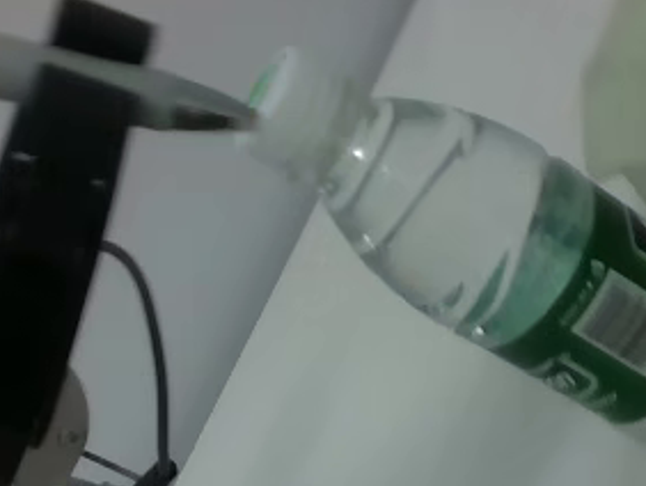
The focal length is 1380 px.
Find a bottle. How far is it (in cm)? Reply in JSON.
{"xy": [484, 228], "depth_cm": 38.5}
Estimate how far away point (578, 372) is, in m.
0.409
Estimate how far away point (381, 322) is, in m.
0.704
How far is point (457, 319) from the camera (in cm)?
40.2
